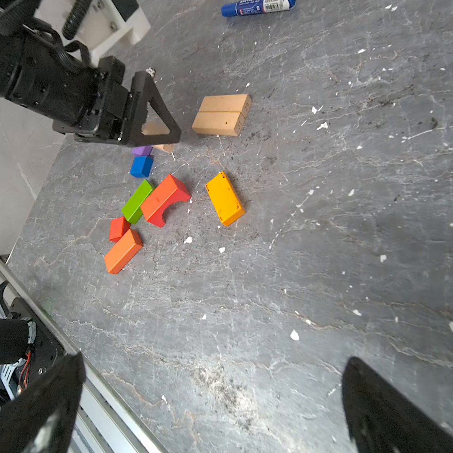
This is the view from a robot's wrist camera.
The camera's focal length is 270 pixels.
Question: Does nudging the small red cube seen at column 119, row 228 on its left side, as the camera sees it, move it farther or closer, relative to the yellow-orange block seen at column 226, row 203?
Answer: closer

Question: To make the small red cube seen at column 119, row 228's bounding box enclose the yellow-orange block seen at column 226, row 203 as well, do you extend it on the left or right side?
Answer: right

